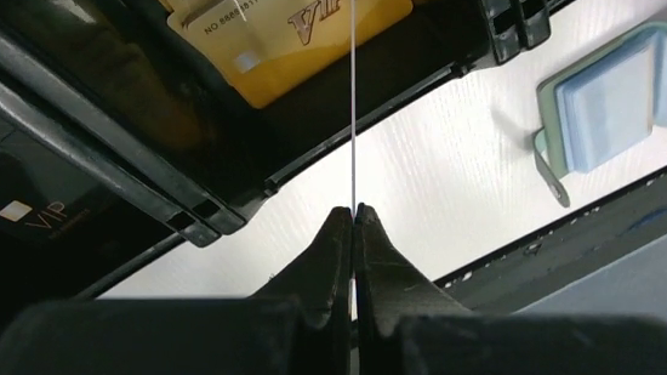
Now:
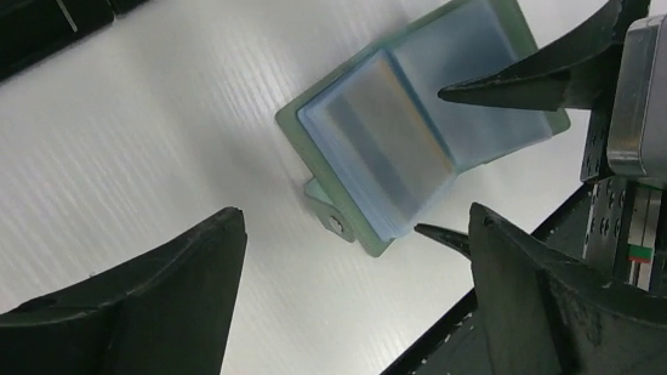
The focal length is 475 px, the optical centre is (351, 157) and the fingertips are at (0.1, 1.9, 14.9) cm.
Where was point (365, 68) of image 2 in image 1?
[634, 55]
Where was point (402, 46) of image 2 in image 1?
out of view
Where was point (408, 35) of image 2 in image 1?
out of view
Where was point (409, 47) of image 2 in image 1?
out of view
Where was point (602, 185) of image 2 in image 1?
out of view
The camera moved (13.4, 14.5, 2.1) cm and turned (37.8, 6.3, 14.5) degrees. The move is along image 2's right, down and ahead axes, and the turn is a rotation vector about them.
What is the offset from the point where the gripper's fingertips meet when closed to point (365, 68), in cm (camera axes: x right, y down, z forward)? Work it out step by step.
Match in image 1: (634, 55)
Lens distortion: small
Corrected for the turn = (634, 55) rotated by (-37.8, -6.3, -14.5) degrees = (582, 314)
Parallax in y = 314 - 68 = 246 px
Pixels from centre = 314 - 157 = 157 px
Depth = (focal length · move down - pixels from centre · move ahead) / parallax = (475 · 14.5 - 157 · 2.1) / 246 = (6887.5 - 329.7) / 246 = 6557.8 / 246 = 26.7 cm
Right of the camera = (x - centre x) · depth / focal length = (365 - 351) · 26.7 / 475 = 0.8 cm
Down from the camera = (y - centre y) · depth / focal length = (68 - 157) · 26.7 / 475 = -5.0 cm
Offset = (right, down, depth) - fingertips = (0.8, -5.0, 26.7) - (0.1, 1.9, 14.9) = (0.7, -6.9, 11.8) cm
Would the fingertips close on that exact spot? no
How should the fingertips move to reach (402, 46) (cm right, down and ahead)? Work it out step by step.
Match in image 1: out of view, so can't triangulate
Depth ≈ 27.4 cm
Right of the camera = (x - centre x) · depth / focal length = (402 - 351) · 27.4 / 475 = 2.9 cm
Down from the camera = (y - centre y) · depth / focal length = (46 - 157) · 27.4 / 475 = -6.4 cm
Offset = (right, down, depth) - fingertips = (2.9, -6.4, 27.4) - (0.1, 1.9, 14.9) = (2.8, -8.3, 12.5) cm
Would the fingertips close on that exact spot? no
